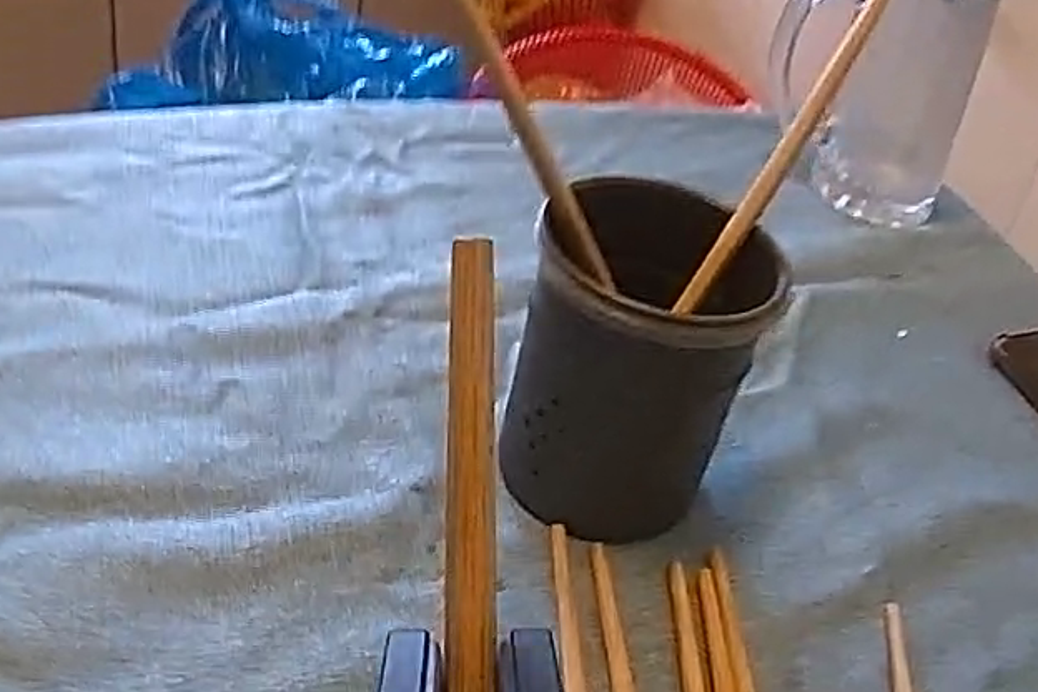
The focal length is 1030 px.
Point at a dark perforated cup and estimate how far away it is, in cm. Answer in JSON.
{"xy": [622, 395], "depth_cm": 31.2}
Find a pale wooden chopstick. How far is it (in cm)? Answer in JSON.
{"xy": [529, 125], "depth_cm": 30.4}
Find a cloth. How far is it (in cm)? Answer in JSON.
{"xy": [40, 516], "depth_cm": 33.0}
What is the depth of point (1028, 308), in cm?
51.8
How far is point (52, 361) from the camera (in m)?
0.392
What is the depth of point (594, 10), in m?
1.280
